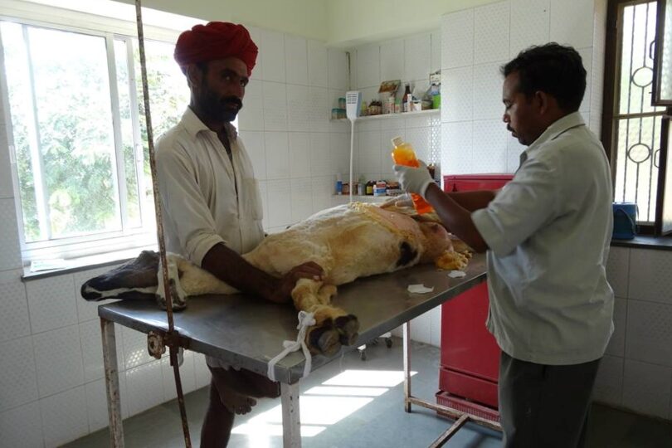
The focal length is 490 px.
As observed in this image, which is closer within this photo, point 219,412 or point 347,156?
point 219,412

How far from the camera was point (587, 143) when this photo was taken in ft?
3.97

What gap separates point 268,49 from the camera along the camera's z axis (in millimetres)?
3012

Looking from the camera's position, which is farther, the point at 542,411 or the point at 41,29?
the point at 41,29

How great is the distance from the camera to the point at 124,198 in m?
2.73

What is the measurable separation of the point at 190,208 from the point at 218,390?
620 millimetres

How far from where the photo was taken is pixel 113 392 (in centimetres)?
135

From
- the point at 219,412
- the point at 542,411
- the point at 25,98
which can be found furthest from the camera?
the point at 25,98

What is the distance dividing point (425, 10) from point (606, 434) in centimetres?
241

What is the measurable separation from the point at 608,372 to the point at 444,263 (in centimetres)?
138

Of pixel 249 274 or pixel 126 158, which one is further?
pixel 126 158

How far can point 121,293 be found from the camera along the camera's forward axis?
137cm

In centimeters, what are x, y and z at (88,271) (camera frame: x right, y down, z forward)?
(-117, 23, 233)

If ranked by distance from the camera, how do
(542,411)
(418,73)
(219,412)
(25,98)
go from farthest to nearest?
(418,73)
(25,98)
(219,412)
(542,411)

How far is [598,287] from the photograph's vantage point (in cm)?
131

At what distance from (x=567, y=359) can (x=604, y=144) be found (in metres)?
1.68

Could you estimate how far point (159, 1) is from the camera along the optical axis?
2457mm

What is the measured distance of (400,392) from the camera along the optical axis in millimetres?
2719

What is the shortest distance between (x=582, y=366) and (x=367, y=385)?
1.65 meters

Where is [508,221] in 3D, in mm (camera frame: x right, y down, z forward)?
(412, -7, 1171)

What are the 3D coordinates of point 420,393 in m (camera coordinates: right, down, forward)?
(0.46, 0.93, 2.70)

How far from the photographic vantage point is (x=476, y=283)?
5.34 feet

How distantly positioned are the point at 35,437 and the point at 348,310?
1.80 meters
